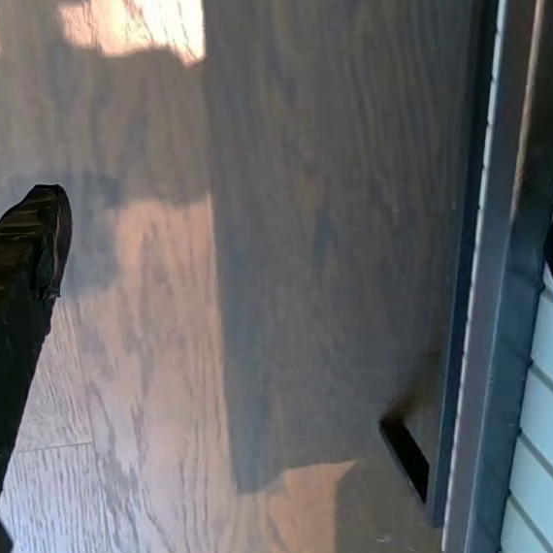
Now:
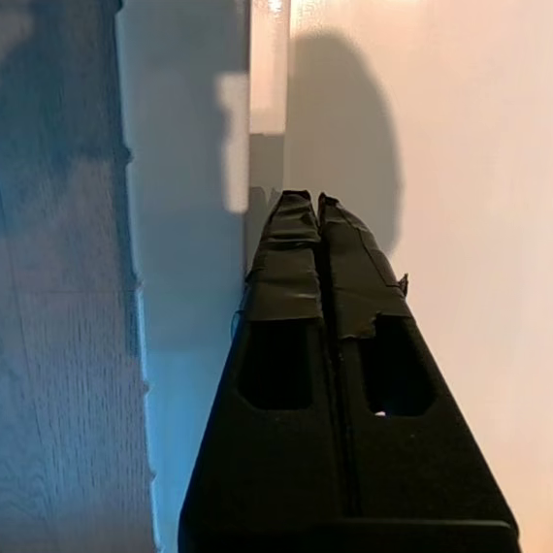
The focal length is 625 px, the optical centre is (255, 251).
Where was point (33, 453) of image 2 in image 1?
out of view
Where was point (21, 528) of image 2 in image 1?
out of view
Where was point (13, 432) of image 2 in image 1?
out of view
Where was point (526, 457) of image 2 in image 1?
out of view
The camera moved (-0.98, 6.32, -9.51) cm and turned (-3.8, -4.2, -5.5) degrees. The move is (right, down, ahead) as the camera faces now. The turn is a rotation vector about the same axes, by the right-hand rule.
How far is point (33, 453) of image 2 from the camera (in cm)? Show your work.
Match in image 1: out of view, so can't triangulate
Estimated depth ≈ 64.8 cm
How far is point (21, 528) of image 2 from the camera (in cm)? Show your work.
Match in image 1: out of view, so can't triangulate
Estimated depth ≈ 69.4 cm
